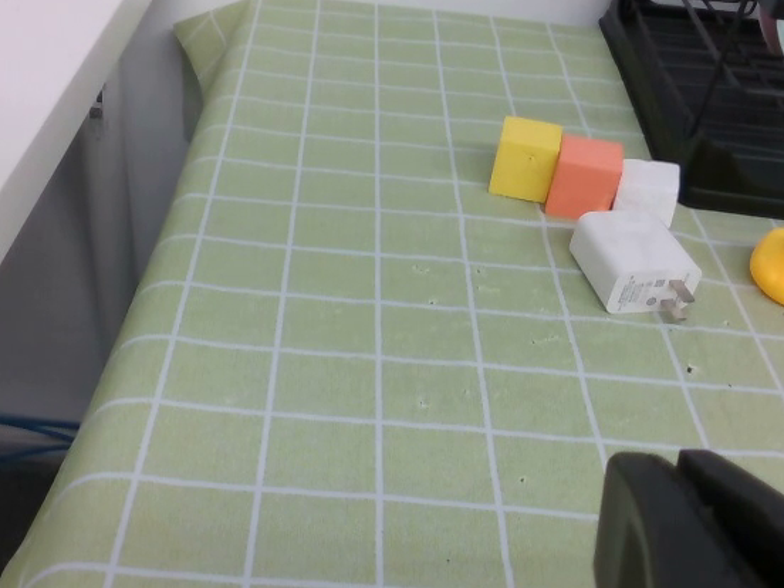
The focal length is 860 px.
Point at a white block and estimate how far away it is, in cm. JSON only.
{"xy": [649, 188], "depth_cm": 49.6}
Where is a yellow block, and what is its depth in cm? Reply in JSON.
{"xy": [526, 158], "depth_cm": 50.8}
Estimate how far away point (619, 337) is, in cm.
43.2
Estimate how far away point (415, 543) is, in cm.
32.7
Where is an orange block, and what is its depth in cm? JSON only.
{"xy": [585, 175], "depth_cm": 49.4}
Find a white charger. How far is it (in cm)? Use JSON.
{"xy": [632, 263], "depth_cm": 43.6}
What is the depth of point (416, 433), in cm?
37.0
